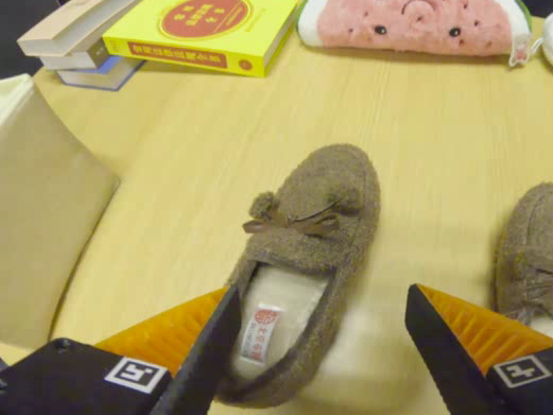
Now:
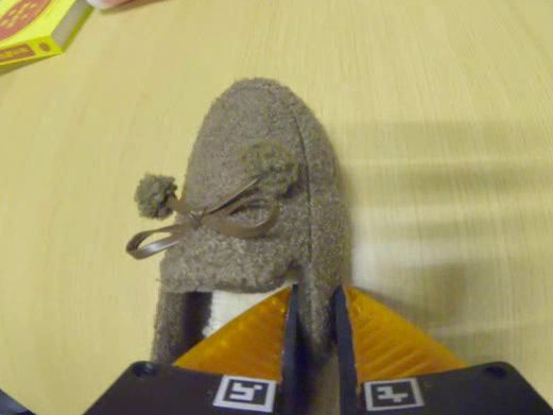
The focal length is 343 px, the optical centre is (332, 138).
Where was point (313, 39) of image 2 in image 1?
[548, 147]
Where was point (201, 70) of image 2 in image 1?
[469, 153]
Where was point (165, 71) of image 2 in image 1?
[431, 144]
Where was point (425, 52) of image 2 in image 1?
out of view
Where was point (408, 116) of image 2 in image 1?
out of view
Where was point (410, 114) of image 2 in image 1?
out of view
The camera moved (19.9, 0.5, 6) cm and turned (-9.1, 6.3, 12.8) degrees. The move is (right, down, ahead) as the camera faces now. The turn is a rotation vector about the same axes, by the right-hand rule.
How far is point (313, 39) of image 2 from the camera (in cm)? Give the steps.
In image 1: (548, 147)
Lens distortion: too large to triangulate
Depth by eye ≈ 26.6 cm
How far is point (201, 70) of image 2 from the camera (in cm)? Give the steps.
In image 1: (469, 153)
Lens distortion: too large to triangulate
Depth by eye ≈ 26.1 cm
